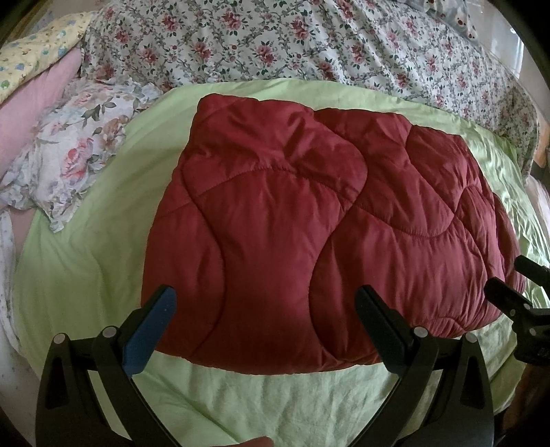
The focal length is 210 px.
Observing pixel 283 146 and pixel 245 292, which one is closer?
pixel 245 292

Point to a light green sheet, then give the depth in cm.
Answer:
[103,213], 28.4 cm

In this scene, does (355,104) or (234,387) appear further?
(355,104)

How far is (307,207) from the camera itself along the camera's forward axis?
0.17 m

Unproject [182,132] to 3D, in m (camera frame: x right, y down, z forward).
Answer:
(-0.159, -0.178, 0.359)

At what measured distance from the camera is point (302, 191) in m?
0.18

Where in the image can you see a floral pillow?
[76,151]

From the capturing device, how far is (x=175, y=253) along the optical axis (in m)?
0.16

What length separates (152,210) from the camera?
0.924 ft

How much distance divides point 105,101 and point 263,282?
53.5 centimetres

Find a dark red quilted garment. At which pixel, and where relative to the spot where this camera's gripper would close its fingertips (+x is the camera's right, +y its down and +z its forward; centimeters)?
[309,220], offset (3.5, -3.8, 3.2)

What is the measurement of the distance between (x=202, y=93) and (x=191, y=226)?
0.39 metres

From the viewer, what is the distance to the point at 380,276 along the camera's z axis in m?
0.14

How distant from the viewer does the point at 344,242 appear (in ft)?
0.51

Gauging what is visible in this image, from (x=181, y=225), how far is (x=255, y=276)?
0.256 ft

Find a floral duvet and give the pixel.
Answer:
(275, 41)

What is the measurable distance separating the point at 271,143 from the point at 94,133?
1.361 feet

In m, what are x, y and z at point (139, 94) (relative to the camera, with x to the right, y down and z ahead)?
(-0.329, -0.342, 0.405)

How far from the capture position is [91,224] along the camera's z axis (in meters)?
0.28

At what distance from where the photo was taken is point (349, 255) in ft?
0.49
